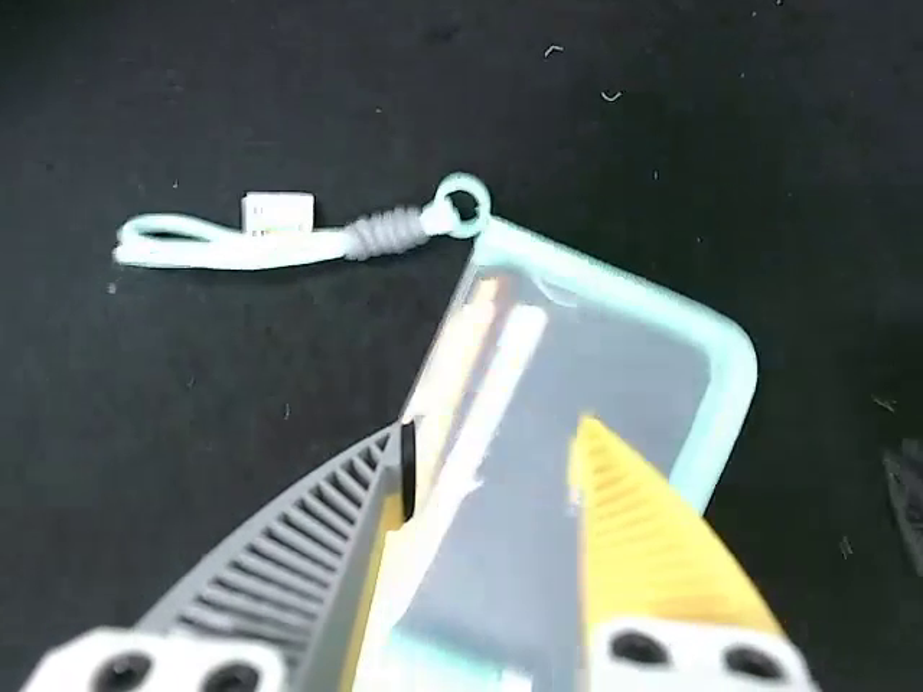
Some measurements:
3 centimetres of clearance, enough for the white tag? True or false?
true
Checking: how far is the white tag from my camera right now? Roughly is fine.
roughly 28 centimetres
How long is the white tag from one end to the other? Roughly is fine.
roughly 3 centimetres
